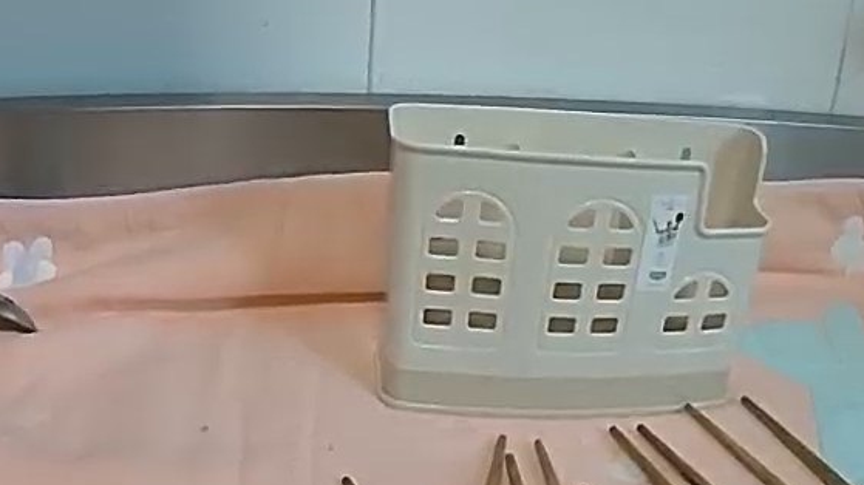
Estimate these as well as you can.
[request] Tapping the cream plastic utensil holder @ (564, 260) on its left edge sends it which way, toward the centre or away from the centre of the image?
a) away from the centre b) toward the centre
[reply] a
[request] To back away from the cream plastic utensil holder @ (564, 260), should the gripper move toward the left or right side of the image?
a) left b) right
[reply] a
